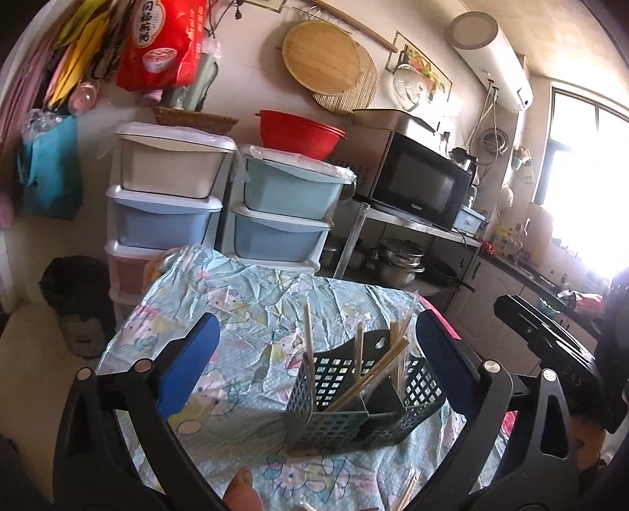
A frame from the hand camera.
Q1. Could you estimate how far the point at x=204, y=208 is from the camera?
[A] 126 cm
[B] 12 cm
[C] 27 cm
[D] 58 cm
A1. [D] 58 cm

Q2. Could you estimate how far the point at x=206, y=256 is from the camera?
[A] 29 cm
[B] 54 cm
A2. [B] 54 cm

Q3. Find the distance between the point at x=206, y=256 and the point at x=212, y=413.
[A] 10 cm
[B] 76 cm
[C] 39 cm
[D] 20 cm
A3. [C] 39 cm

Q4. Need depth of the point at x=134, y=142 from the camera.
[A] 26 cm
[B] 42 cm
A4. [B] 42 cm

